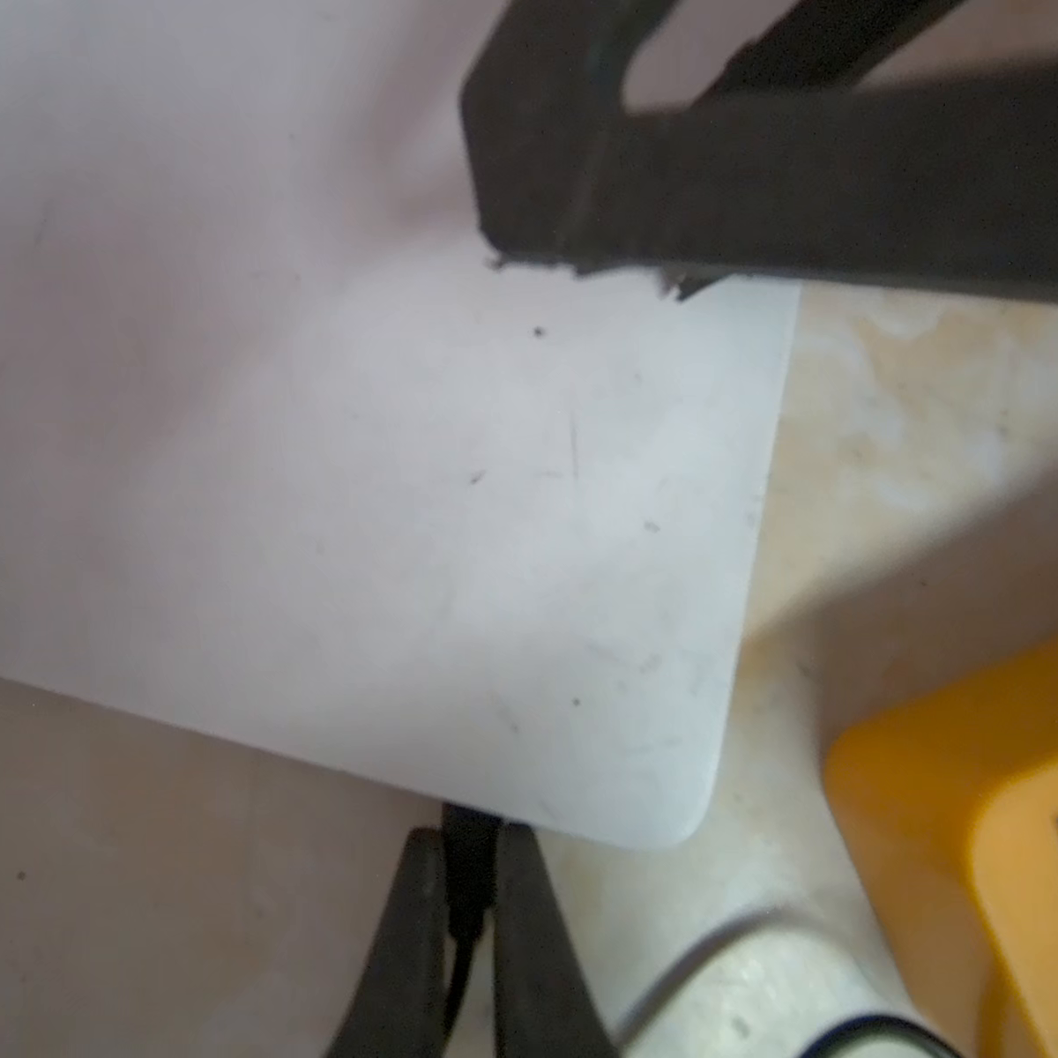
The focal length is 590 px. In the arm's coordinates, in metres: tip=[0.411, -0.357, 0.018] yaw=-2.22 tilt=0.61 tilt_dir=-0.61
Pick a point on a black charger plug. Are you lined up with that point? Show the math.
Black charger plug: pixel (472, 870)
Spot straight below the gripper: (465, 858)
Gap right in the picture ≈ 0.001 m
Gap up in the picture ≈ 0.000 m
Picture right, in the arm's axes = (cos(yaw), sin(yaw)) = (cos(-2.22), sin(-2.22)) = (-0.605, -0.797)
Picture up, in the arm's axes = (-sin(yaw), cos(yaw)) = (0.797, -0.605)
Move = gap right × picture right + gap up × picture up = 0.001 × (-0.605, -0.797) + 0.000 × (0.797, -0.605) = (-0.001, -0.001) m
New position = tip + move = (0.411, -0.357) + (-0.001, -0.001) = (0.410, -0.358) m
Distance to move = √((-0.001)² + (-0.001)²) = 0.001 m
Lined up (within 0.02 m)? 0.001 < 0.02, so yes
